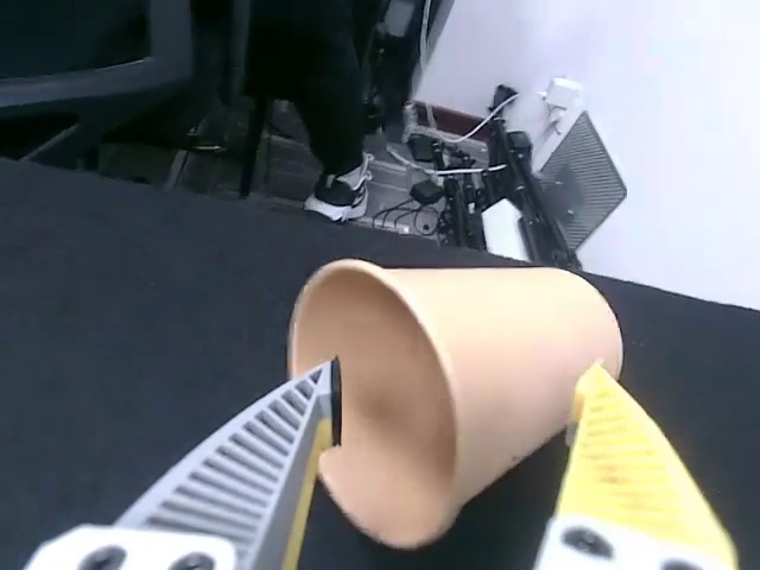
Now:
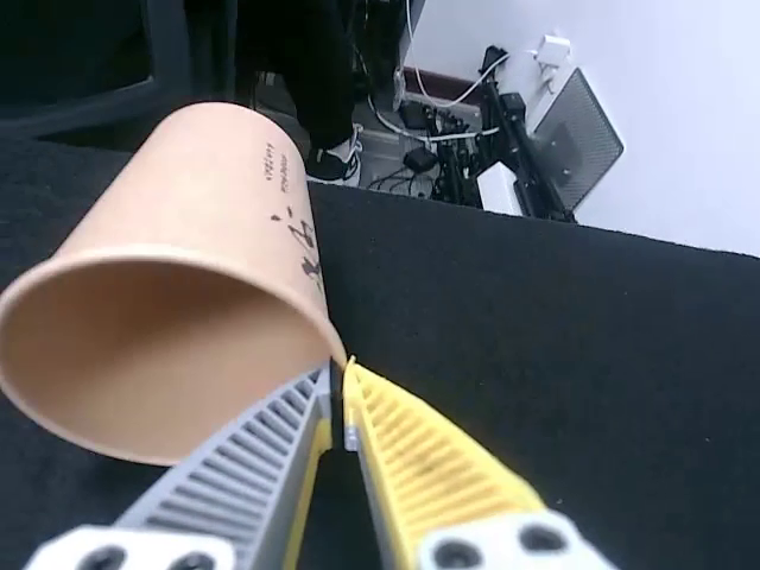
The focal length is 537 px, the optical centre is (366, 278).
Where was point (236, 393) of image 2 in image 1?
hidden
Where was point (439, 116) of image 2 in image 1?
[447, 151]
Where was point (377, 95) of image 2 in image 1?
[387, 127]
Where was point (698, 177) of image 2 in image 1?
[701, 225]
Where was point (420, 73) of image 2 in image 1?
[431, 107]
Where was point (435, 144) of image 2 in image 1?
[441, 177]
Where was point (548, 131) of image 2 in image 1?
[553, 170]
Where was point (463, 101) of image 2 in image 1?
[472, 137]
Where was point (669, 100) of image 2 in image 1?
[673, 148]
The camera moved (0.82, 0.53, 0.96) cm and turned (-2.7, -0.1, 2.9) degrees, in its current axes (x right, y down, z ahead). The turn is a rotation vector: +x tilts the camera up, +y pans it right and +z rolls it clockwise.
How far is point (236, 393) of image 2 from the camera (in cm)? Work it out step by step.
Match in image 1: hidden, so can't triangulate
Depth ~ 15.0 cm
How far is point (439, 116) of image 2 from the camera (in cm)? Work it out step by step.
Match in image 1: (447, 151)
Lens distortion: small
With the camera's turn undone = (447, 151) rotated by (2.7, 0.1, -2.9) degrees = (442, 120)
Parallax in y = 120 - 116 = 4 px, too small to triangulate
Depth ~ 174.6 cm
